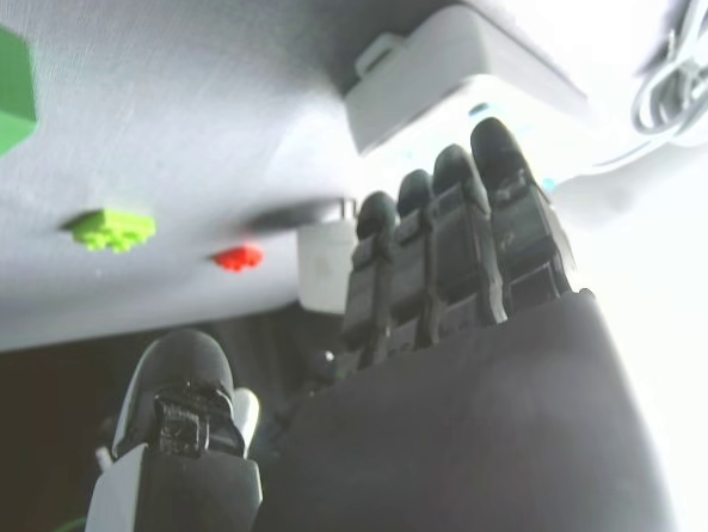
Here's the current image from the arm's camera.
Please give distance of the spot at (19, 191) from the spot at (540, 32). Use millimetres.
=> Straight-line distance, the spot at (19, 191) to the spot at (540, 32): 253 millimetres.
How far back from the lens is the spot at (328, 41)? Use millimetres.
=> The distance between the lens and the spot at (328, 41) is 151 millimetres.
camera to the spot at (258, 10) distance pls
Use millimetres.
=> The camera is separated from the spot at (258, 10) by 131 millimetres.
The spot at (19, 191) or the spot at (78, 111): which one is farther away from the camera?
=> In terms of distance to the camera, between the spot at (19, 191) and the spot at (78, 111) the larger belongs to the spot at (19, 191).
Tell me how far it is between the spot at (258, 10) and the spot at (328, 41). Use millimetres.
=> A string stretched from the spot at (258, 10) to the spot at (328, 41) would measure 29 millimetres.
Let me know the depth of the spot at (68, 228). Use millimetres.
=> Looking through the camera, the spot at (68, 228) is about 245 millimetres away.
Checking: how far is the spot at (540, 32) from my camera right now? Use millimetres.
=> Looking through the camera, the spot at (540, 32) is about 172 millimetres away.
